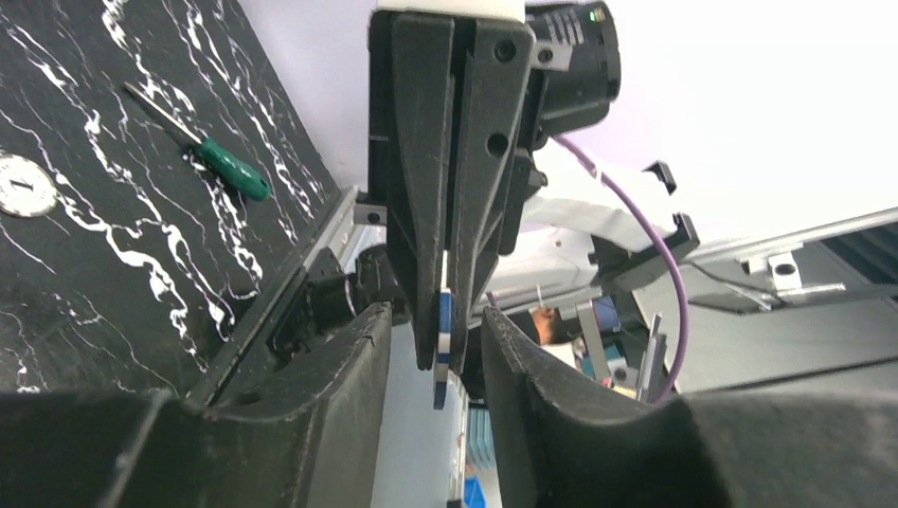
Is the green-handled screwdriver at (217, 164) less than 900 mm from the gripper's fingertips?
yes
